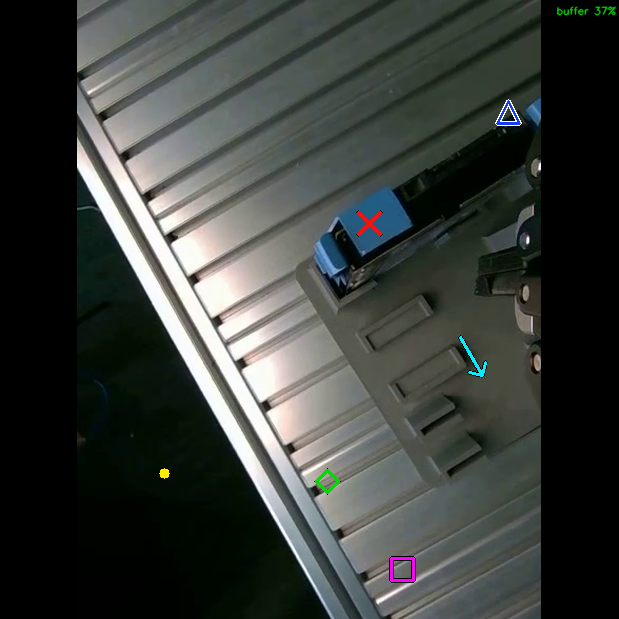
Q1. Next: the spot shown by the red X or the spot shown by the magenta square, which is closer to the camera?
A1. The spot shown by the red X

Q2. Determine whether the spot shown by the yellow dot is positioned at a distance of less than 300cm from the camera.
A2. Yes

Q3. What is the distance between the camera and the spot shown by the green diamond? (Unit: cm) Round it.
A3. Around 34cm

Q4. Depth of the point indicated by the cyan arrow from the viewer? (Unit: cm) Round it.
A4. Around 32cm

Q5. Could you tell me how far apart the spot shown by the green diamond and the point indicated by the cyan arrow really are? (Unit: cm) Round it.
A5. Around 15cm

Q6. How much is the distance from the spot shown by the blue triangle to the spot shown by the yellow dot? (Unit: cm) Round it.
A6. Around 121cm

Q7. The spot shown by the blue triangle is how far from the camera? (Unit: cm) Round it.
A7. Around 33cm

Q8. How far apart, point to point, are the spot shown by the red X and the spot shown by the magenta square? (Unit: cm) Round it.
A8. Around 29cm

